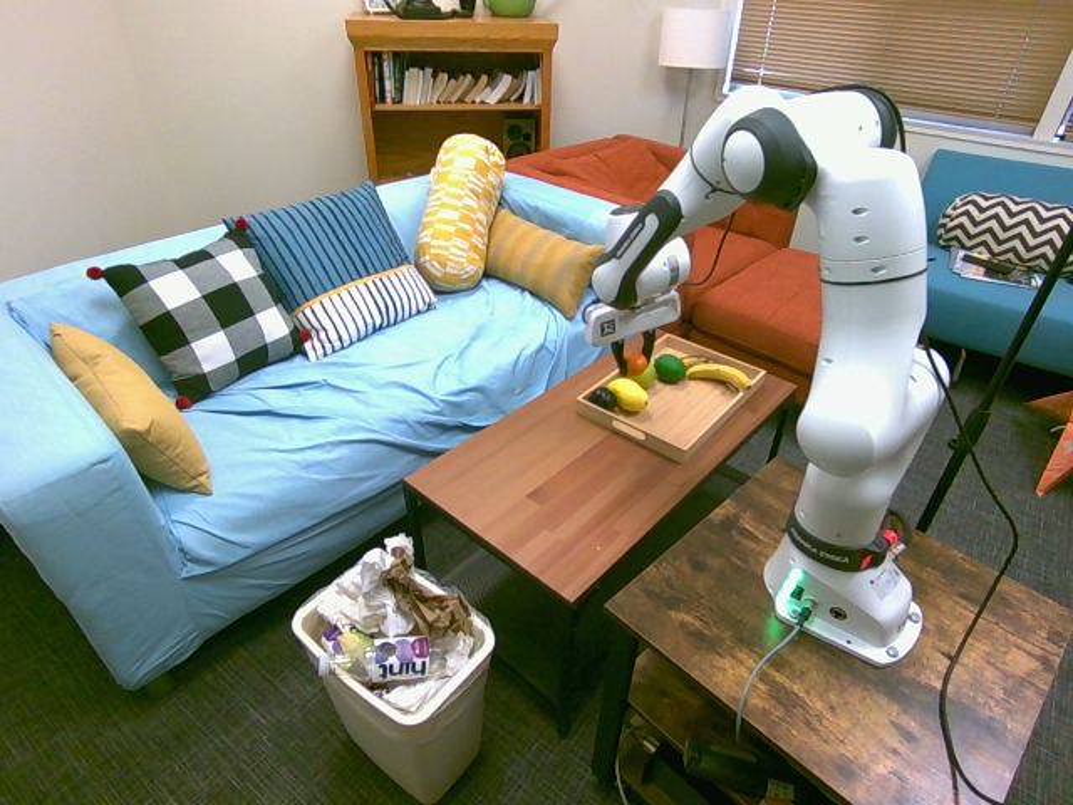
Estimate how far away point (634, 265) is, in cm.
106.1
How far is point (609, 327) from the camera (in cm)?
130.1
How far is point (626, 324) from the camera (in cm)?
131.1
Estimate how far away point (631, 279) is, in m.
1.084
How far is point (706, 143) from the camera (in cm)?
90.4
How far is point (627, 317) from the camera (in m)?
1.307
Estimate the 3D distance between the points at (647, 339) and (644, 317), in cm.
6.2
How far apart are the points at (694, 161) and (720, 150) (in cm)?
5.6
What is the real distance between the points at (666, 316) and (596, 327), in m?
0.155
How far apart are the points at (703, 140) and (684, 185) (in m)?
0.065
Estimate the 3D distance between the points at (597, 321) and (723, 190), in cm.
40.8
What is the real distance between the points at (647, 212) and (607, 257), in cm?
13.2
